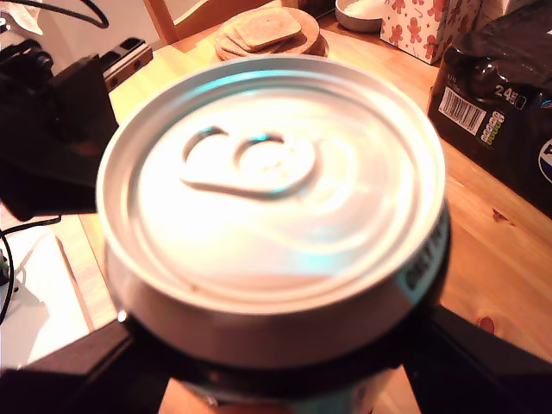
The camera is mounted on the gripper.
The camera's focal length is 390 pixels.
Prompt: Camera distance of pixel 524,389?
Response: About 7 cm.

Prompt: Say the depth of pixel 260,164.
Response: About 8 cm.

Prompt: Depth estimate for pixel 128,197, please.
Response: About 8 cm.

Prompt: Find the distance between pixel 455,117 and the camera.
Response: About 49 cm.

Prompt: I'd like the distance from the camera to pixel 61,316.
Response: About 41 cm.

Prompt: Give an estimate of the distance between pixel 260,164 and pixel 128,197.
Response: About 3 cm.

Prompt: Determine whether pixel 312,304 or pixel 508,251 is closer to the camera.
Response: Pixel 312,304.

Prompt: How far is pixel 524,389 to pixel 312,304?
Response: About 4 cm.

